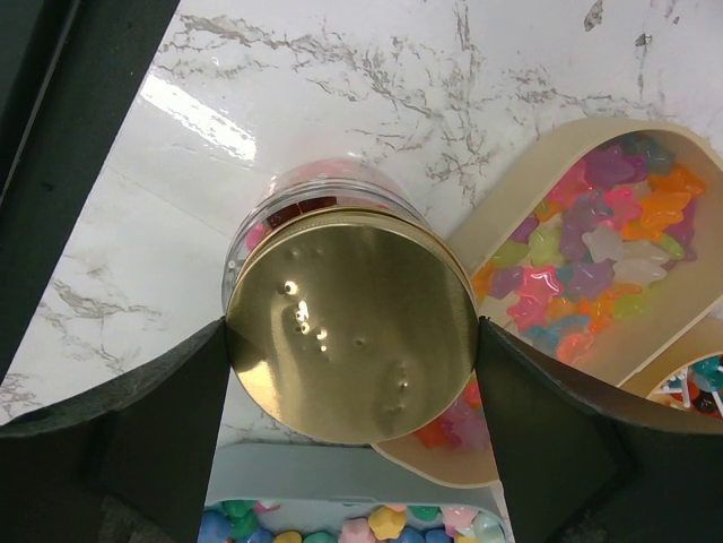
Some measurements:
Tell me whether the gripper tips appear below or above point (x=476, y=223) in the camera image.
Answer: Below.
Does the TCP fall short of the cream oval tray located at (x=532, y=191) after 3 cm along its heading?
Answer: Yes.
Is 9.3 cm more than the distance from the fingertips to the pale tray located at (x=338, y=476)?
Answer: No.
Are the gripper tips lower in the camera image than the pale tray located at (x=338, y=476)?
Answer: No.
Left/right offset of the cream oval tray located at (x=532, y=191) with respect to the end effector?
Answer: Right 6.9 cm.
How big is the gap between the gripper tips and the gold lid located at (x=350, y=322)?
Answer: 1.6 cm.
